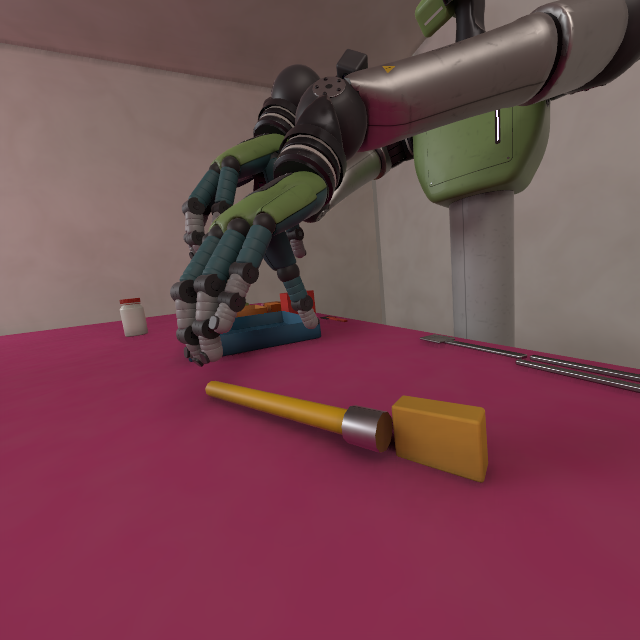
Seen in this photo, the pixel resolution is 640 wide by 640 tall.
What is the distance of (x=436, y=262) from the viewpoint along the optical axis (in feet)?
7.430

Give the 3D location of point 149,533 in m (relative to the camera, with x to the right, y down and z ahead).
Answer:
(-0.087, 0.109, 0.136)

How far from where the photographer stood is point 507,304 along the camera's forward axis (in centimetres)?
68.7

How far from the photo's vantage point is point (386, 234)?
2818 millimetres

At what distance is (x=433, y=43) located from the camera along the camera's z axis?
1.983 metres

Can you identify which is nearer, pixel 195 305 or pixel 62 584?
pixel 62 584

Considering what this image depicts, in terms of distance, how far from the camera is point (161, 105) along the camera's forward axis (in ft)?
6.809

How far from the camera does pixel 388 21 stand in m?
1.863

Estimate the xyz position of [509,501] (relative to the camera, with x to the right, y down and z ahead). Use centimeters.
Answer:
(9.4, 9.0, 13.3)

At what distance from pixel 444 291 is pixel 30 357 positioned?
7.857ft

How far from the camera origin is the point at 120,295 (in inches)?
82.07

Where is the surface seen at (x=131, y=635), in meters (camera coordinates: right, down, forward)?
(-0.067, 0.113, 0.095)

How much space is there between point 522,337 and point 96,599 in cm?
213.0

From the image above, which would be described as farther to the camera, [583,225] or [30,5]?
[30,5]

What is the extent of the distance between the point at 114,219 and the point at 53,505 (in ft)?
8.172

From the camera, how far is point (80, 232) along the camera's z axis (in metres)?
1.959

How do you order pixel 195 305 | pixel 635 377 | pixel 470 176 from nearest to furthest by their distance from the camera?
pixel 195 305, pixel 635 377, pixel 470 176

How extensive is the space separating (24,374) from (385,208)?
2.868 m

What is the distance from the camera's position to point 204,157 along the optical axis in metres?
2.218

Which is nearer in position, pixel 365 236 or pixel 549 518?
pixel 549 518

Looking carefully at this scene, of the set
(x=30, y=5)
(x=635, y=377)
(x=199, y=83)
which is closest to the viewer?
(x=635, y=377)

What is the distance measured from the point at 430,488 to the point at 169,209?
257.9 centimetres

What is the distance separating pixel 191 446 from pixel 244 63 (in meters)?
2.853
